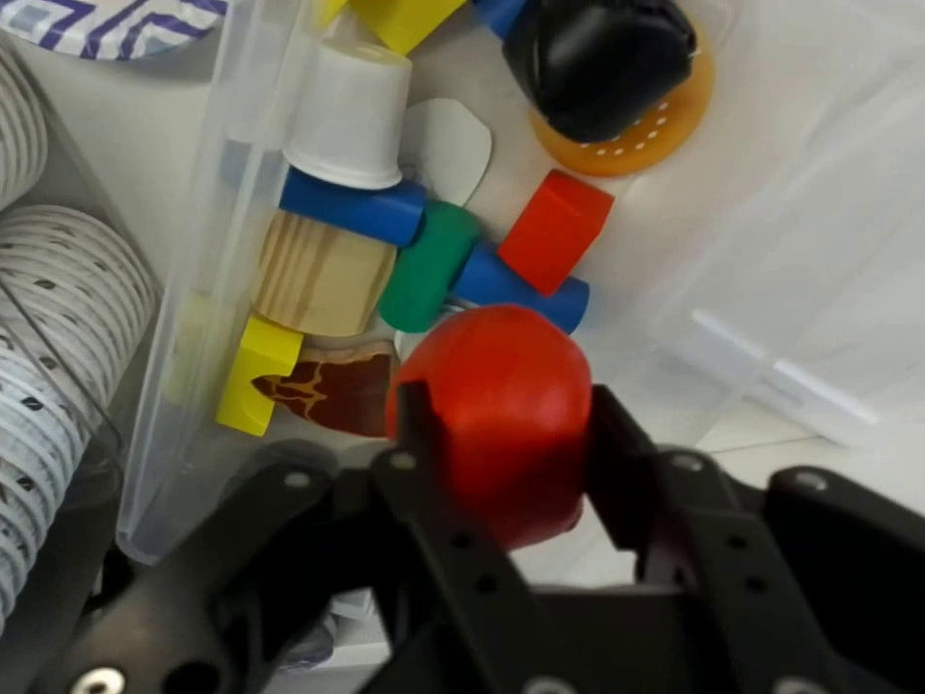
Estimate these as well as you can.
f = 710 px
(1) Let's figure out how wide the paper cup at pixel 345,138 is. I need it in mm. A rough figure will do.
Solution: around 40 millimeters
